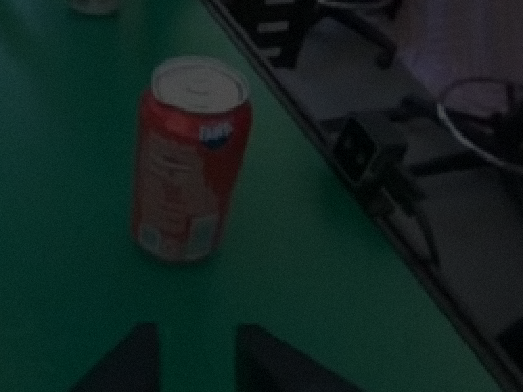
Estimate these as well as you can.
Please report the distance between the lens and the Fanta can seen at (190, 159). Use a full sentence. From the viewpoint of this photo, the Fanta can seen at (190, 159) is 13.5 inches away.
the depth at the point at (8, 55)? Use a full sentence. The camera sees the point at (8, 55) at a depth of 23.6 inches.
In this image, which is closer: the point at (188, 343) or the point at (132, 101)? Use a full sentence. Of the two, the point at (188, 343) and the point at (132, 101), the one nearest the camera is the point at (188, 343).
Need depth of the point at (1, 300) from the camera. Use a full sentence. The depth of the point at (1, 300) is 14.8 inches.
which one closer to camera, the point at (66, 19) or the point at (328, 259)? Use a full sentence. Looking at the point at (66, 19) and the point at (328, 259), what sits nearer the lens is the point at (328, 259).
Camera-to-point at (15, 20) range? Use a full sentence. The z-distance from the camera to the point at (15, 20) is 25.7 inches.
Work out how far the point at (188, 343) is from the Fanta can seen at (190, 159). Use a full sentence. Measured in 3D, the distance from the point at (188, 343) to the Fanta can seen at (190, 159) is 4.9 inches.
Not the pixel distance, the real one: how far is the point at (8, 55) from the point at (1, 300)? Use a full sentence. Going straight from the point at (8, 55) to the point at (1, 300) covers 12.9 inches.
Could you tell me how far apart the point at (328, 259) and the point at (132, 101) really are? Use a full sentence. The Euclidean distance from the point at (328, 259) to the point at (132, 101) measures 10.1 inches.
